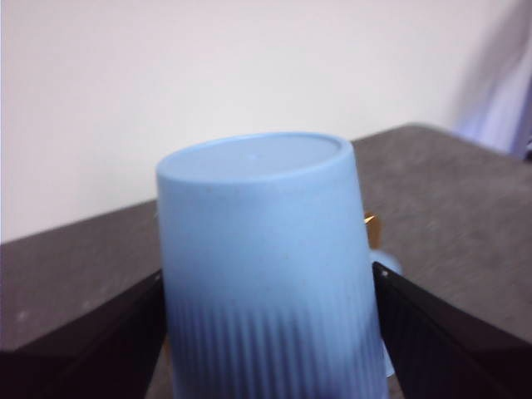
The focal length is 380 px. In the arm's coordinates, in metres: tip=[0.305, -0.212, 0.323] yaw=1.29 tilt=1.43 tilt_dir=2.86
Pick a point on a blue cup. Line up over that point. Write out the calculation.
Blue cup: at (266, 275)
Where the gripper would land: (271, 276)
Gap right in the picture ≈ -0.001 m
Gap up in the picture ≈ -0.036 m
Picture right, in the arm's axes = (cos(yaw), sin(yaw)) = (cos(1.29), sin(1.29)) = (0.277, 0.961)
Picture up, in the arm's axes = (-sin(yaw), cos(yaw)) = (-0.961, 0.277)
Move = gap right * picture right + gap up * picture up = -0.001 * (0.277, 0.961) + (-0.036) * (-0.961, 0.277) = (0.034, -0.011) m
Goal = tip + move = (0.305, -0.212) + (0.034, -0.011) = (0.339, -0.223) m
Length of the move = sqrt(0.034^2 + (-0.011)^2) = 0.036 m
Lined up before moving (within 0.02 m)? 0.036 >= 0.02, so no
